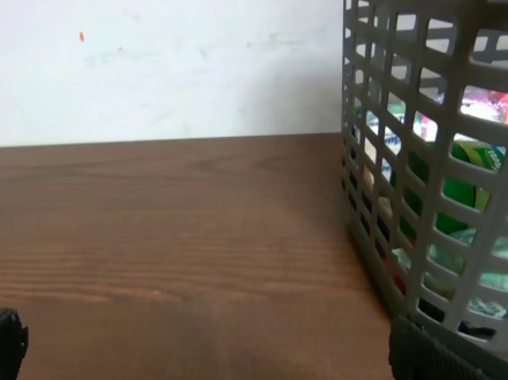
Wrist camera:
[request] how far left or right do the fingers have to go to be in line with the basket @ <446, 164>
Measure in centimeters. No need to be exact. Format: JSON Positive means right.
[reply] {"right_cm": 12}
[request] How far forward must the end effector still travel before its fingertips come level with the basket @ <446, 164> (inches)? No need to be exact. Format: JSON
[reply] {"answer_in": 4}
